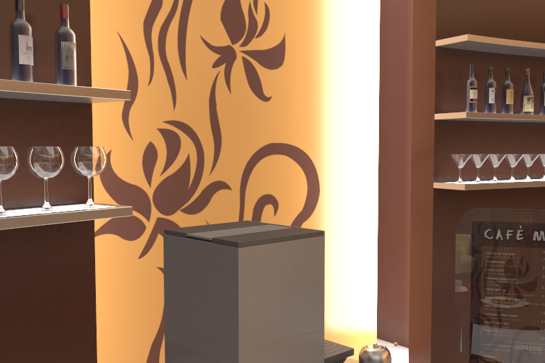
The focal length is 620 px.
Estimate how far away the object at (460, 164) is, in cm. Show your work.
Opposite edges: (460, 154), (460, 182)
Real size ≈ 17.6 cm
Apparent size = 182 − 154 = 28 px
Distance from the camera = focal length × real size ÷ apparent size = 620 × 17.6 ÷ 28 = 389.7 cm
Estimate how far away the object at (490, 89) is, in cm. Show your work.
Opposite edges: (491, 66), (490, 113)
Real size ≈ 29.2 cm
Apparent size = √((491 − 490)² + (113 − 66)²) = 47 px
Distance from the camera = focal length × real size ÷ apparent size = 620 × 29.2 ÷ 47 = 385.2 cm
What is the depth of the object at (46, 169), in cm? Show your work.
Opposite edges: (46, 146), (46, 210)
Real size ≈ 22.2 cm
Apparent size = 210 − 146 = 64 px
Distance from the camera = focal length × real size ÷ apparent size = 620 × 22.2 ÷ 64 = 215.1 cm
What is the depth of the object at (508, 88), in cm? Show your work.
Opposite edges: (508, 67), (507, 113)
Real size ≈ 29.1 cm
Apparent size = √((508 − 507)² + (113 − 67)²) = 46 px
Distance from the camera = focal length × real size ÷ apparent size = 620 × 29.1 ÷ 46 = 392.2 cm
